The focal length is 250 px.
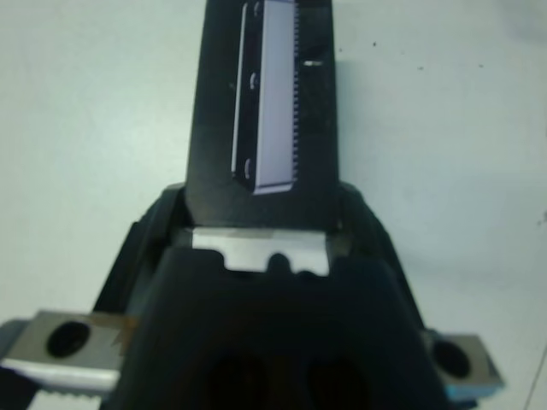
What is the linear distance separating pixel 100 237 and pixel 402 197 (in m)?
0.19

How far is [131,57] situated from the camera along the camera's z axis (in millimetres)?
166

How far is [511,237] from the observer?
0.14 metres

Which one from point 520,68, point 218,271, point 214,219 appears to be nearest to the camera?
point 218,271

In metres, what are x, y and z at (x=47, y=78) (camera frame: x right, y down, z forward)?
(-0.147, -0.089, 0.172)

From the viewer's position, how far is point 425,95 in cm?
14.8

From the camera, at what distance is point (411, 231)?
147 millimetres

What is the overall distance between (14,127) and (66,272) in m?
0.11

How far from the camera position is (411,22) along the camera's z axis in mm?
149

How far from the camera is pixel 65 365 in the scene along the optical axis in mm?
45

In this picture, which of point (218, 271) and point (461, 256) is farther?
point (461, 256)

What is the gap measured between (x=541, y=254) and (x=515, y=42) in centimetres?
12.7

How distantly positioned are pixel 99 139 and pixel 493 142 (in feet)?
0.80

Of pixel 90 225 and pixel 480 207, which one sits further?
pixel 90 225

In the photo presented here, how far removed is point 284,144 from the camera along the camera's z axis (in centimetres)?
9.2

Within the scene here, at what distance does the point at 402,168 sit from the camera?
14.9cm

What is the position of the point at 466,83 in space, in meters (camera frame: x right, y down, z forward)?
(0.122, -0.072, 0.146)

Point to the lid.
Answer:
[265, 110]
